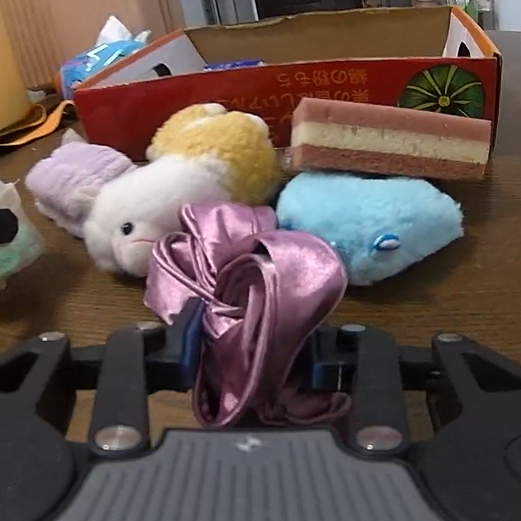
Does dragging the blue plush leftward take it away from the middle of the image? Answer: No.
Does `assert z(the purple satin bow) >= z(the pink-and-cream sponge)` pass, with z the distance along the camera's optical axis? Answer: No.
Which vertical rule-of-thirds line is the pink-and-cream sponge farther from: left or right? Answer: Left.
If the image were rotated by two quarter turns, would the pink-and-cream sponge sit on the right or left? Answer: Left.
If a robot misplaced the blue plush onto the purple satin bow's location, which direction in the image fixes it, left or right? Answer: Right.
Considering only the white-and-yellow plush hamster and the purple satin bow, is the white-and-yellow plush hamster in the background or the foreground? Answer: The background.
